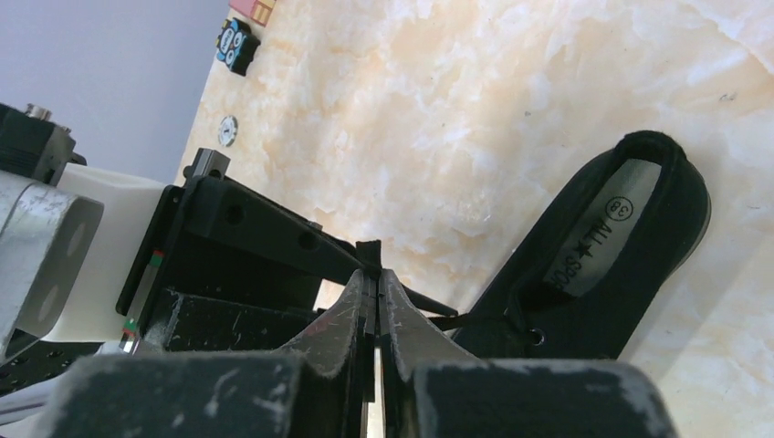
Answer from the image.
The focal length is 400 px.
The TCP must translate sideways to align with the shoe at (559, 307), by eight centimetres right.
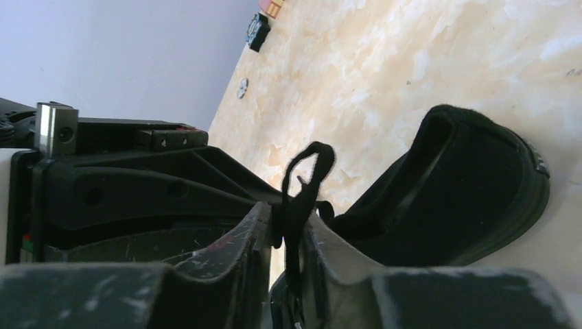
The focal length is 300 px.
The TCP must translate sideways to align with the shoe at (455, 200), by eight centimetres right.
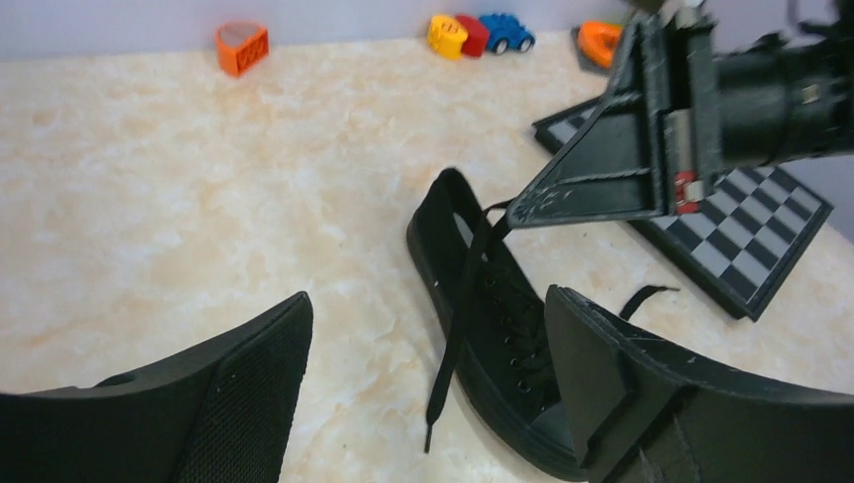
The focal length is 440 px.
The TCP must translate sideways to align with the shoe at (506, 369), by five centimetres right.
